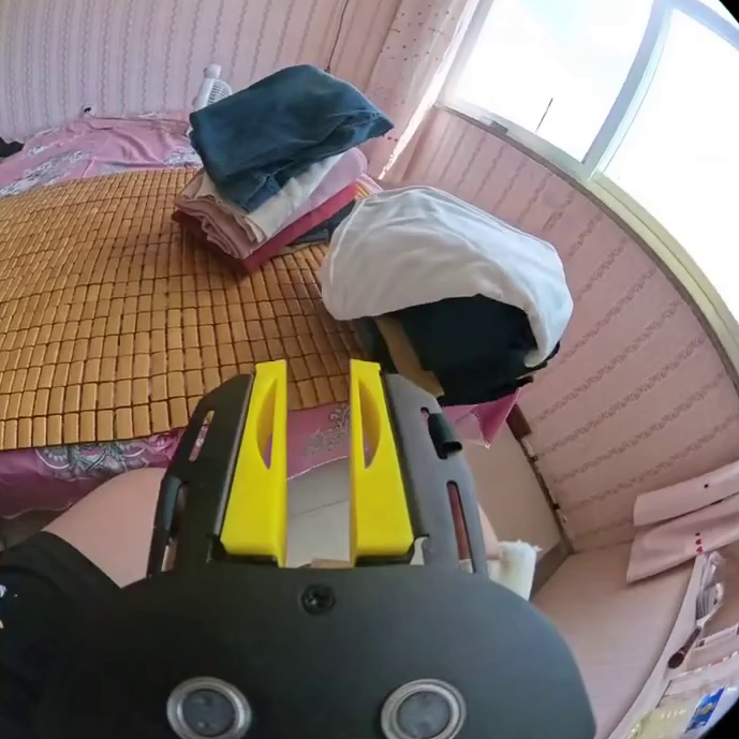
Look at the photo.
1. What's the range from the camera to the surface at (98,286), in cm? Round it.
Around 32cm.
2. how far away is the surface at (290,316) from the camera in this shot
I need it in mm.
429mm, roughly.
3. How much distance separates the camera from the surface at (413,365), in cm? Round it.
Maybe 38cm.
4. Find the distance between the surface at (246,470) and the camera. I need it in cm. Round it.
Around 7cm.
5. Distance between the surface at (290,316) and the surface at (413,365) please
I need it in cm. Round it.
About 19cm apart.
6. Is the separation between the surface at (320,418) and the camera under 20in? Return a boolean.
true
